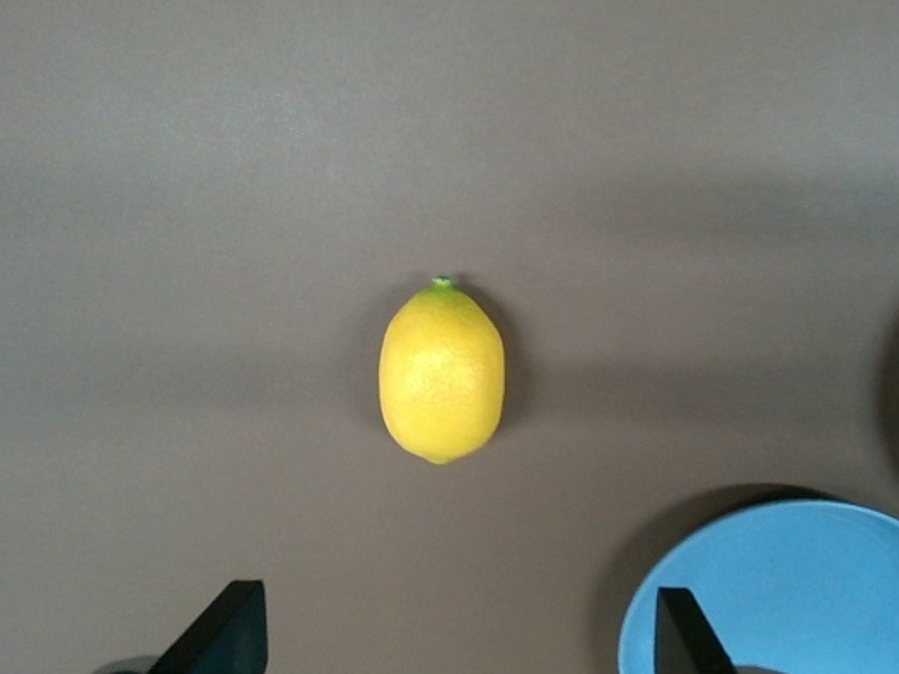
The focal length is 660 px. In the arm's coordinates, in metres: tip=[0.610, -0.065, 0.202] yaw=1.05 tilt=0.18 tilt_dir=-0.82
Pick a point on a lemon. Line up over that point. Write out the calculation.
Lemon: at (442, 376)
Going straight down, the gripper lands at: (499, 411)
Offset right in the picture ≈ -0.025 m
Offset up in the picture ≈ 0.023 m
Picture right, in the arm's axes = (cos(yaw), sin(yaw)) = (cos(1.05), sin(1.05)) = (0.498, 0.867)
Picture up, in the arm's axes = (-sin(yaw), cos(yaw)) = (-0.867, 0.498)
Move = offset right · picture right + offset up · picture up = -0.025 · (0.498, 0.867) + 0.023 · (-0.867, 0.498) = (-0.032, -0.010) m
Goal = tip + move = (0.610, -0.065) + (-0.032, -0.010) = (0.578, -0.075) m
Length of the move = √((-0.032)² + (-0.010)²) = 0.034 m
Already lined up (within 0.02 m)? 0.034 ≥ 0.02, so no
